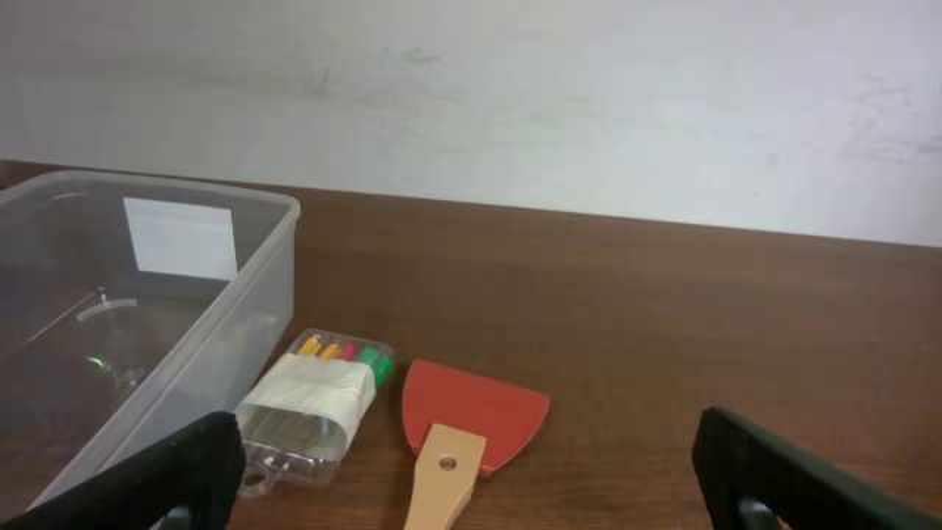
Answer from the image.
Measured at the fingertips, my distance to the wooden handle at (x=452, y=448) is 7.8 inches.
Measured at the fingertips, my distance to the white label at (x=181, y=233) is 14.0 inches.
